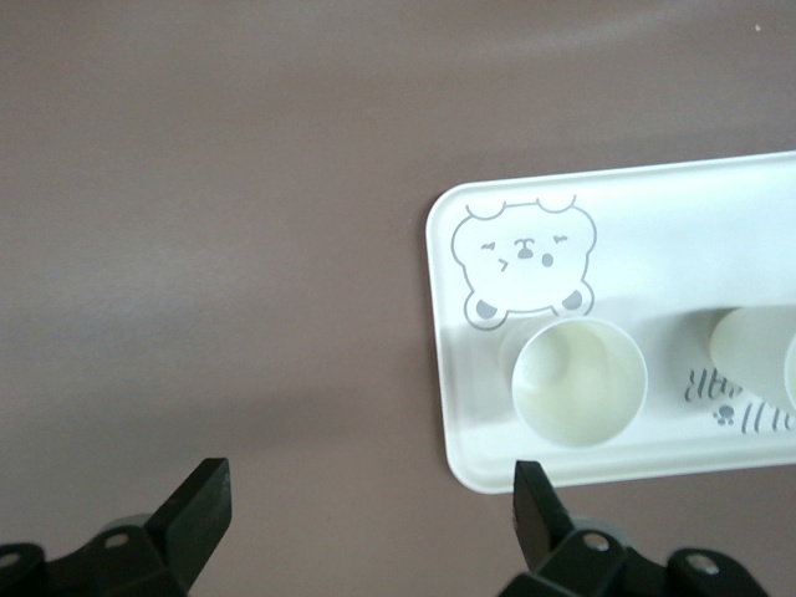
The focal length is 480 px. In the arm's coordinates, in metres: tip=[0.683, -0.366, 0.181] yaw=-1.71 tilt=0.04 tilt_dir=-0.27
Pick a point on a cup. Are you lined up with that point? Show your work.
Cup: pixel (753, 341)
Going straight down, the gripper lands at: (387, 376)
Gap right in the picture ≈ 0.232 m
Gap up in the picture ≈ 0.026 m
Picture right, in the arm's axes = (cos(yaw), sin(yaw)) = (cos(-1.71), sin(-1.71)) = (-0.139, -0.990)
Picture up, in the arm's axes = (-sin(yaw), cos(yaw)) = (0.990, -0.139)
Move = gap right × picture right + gap up × picture up = 0.232 × (-0.139, -0.990) + 0.026 × (0.990, -0.139) = (-0.007, -0.233) m
New position = tip + move = (0.683, -0.366) + (-0.007, -0.233) = (0.676, -0.599) m
Length of the move = √((-0.007)² + (-0.233)²) = 0.233 m
Lined up (within 0.02 m)? 0.233 ≥ 0.02, so no
